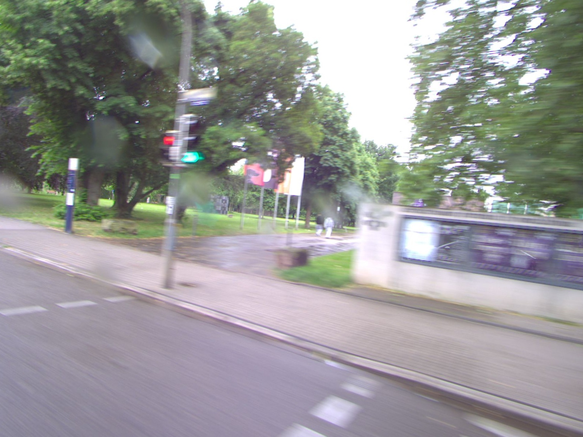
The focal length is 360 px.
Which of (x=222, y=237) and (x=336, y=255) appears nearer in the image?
(x=336, y=255)

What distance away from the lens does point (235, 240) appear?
16.8 m

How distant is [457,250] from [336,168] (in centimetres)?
2763

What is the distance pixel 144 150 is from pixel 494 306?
52.7ft

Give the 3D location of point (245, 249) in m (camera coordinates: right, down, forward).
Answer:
(-1.80, 1.17, 13.88)

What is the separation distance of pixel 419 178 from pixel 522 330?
610cm

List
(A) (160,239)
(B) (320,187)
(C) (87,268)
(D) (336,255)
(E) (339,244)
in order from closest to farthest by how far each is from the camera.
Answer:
(C) (87,268) < (A) (160,239) < (D) (336,255) < (E) (339,244) < (B) (320,187)

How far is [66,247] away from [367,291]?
8.39 m

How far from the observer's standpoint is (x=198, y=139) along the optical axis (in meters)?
6.35

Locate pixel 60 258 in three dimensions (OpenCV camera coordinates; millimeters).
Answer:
(-5518, 913, 8438)

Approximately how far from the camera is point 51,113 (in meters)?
15.4

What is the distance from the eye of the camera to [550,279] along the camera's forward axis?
6711mm

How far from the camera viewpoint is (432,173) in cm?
1169

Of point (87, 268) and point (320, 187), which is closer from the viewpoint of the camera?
point (87, 268)

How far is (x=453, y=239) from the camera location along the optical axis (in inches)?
297

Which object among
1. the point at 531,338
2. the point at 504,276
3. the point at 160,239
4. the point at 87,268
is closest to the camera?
the point at 531,338

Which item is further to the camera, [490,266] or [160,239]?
[160,239]

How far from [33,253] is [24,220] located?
7.34 metres

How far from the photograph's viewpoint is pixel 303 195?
3724 cm

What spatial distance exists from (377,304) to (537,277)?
9.78ft

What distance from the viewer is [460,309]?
687 cm

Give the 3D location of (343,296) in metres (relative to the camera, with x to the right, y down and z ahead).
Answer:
(1.05, 1.54, 7.33)

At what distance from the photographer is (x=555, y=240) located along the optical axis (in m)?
6.69
